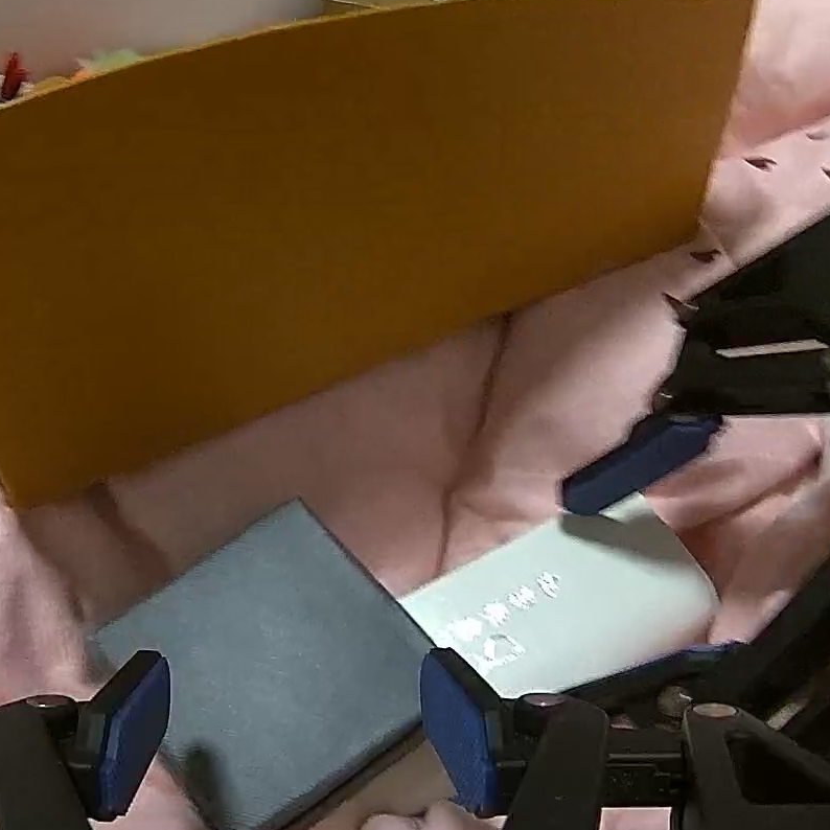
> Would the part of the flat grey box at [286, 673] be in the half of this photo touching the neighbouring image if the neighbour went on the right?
no
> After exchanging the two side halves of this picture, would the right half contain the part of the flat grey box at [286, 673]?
yes
